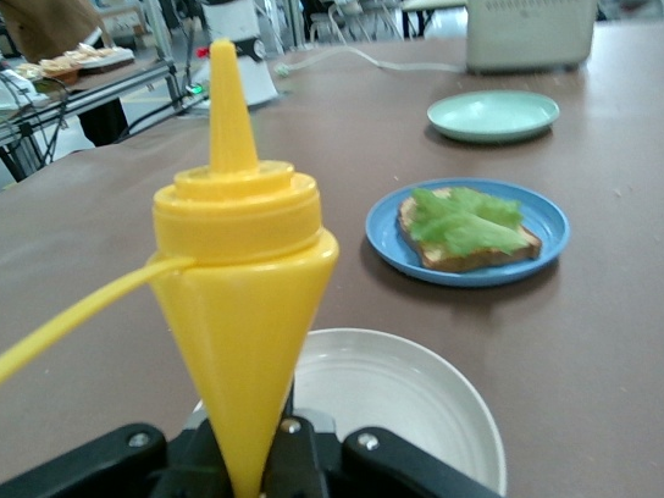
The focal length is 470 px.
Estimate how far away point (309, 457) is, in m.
0.106
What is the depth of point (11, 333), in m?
0.479
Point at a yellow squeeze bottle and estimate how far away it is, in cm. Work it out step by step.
Pixel: (241, 216)
Edges: (157, 251), (318, 302)
Apparent size = √((318 - 157)² + (302 - 251)²) = 169 px
Actual size ≈ 3.4 cm
Depth = focal length · actual size / apparent size = 470 · 3.4 / 169 = 9.5 cm
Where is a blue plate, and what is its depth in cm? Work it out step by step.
Pixel: (544, 217)
Edges: (366, 232), (569, 232)
Apparent size = 569 - 366 = 203 px
Actual size ≈ 18.5 cm
Depth = focal length · actual size / apparent size = 470 · 18.5 / 203 = 42.8 cm
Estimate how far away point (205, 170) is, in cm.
10.1
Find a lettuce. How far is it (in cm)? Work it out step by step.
Pixel: (468, 220)
Edges: (411, 224), (521, 218)
Apparent size = √((521 - 411)² + (224 - 218)²) = 110 px
Actual size ≈ 10.1 cm
Depth = focal length · actual size / apparent size = 470 · 10.1 / 110 = 43.2 cm
